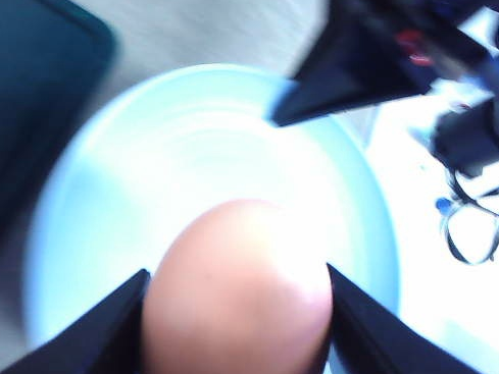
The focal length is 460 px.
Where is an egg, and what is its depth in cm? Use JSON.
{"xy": [239, 305], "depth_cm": 9.1}
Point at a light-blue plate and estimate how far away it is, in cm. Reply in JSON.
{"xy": [184, 144], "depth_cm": 25.6}
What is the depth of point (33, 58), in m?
0.327
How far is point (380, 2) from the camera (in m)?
0.221
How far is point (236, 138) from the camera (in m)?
0.265
